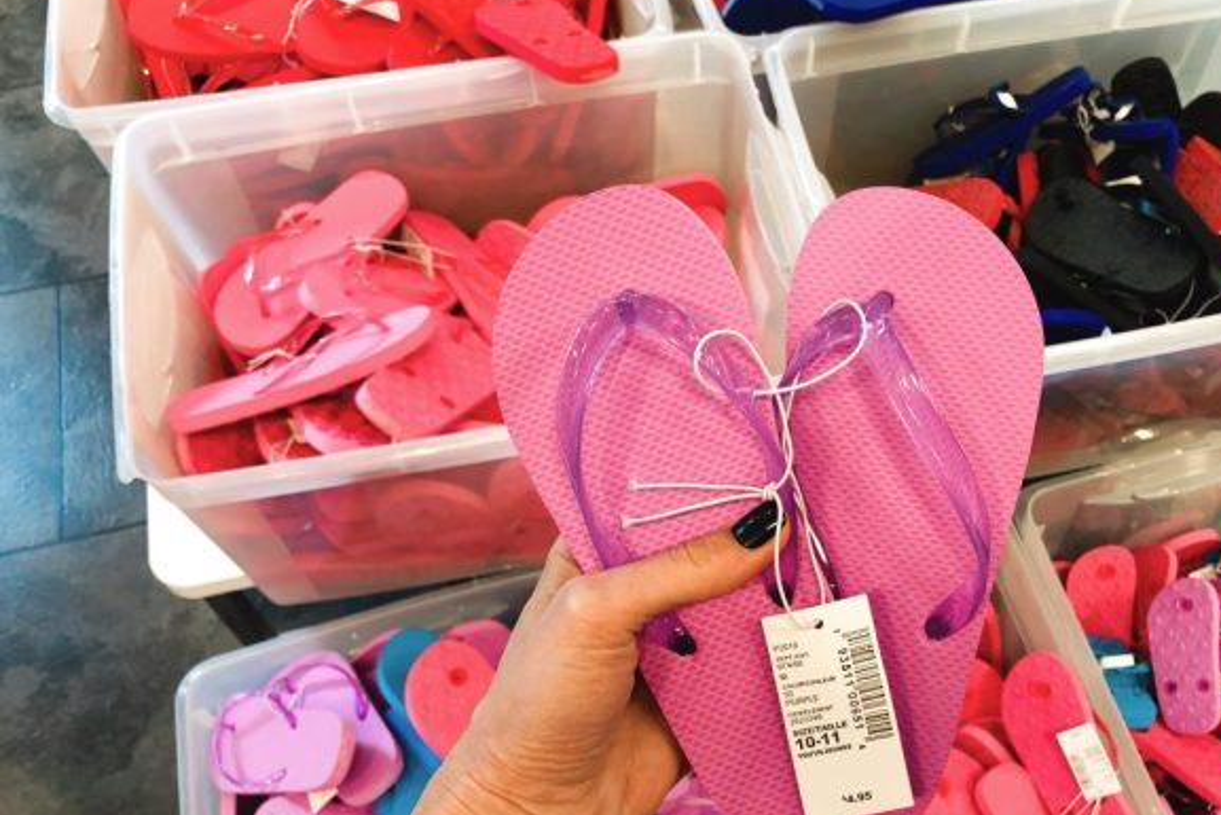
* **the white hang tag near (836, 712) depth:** 449 mm
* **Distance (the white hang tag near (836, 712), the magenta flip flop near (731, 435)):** 85 mm
